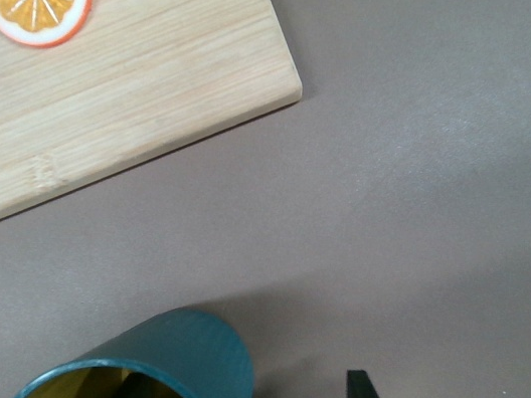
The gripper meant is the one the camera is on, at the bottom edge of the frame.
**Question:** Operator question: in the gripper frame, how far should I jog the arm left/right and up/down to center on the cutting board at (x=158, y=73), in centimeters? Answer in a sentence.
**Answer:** To center the cutting board at (x=158, y=73) on the tool axis, the gripper moves 4.8 centimetres left and 14.0 centimetres up.

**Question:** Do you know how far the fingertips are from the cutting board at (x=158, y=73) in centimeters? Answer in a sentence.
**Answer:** Measured from the fingertips, the cutting board at (x=158, y=73) is 15.7 centimetres away.

